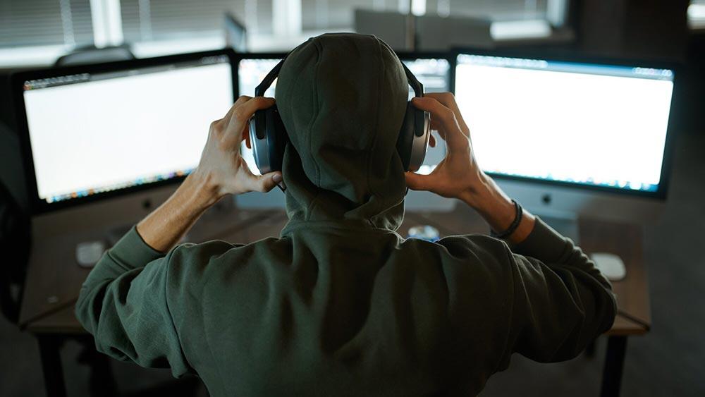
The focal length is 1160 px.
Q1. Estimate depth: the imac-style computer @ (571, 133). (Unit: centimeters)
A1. 317

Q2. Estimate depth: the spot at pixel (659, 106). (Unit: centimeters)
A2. 304

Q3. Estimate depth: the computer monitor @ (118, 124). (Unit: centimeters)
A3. 314

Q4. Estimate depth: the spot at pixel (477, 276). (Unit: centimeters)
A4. 207

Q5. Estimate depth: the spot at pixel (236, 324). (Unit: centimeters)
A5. 204

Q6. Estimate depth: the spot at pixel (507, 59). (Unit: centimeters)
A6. 316

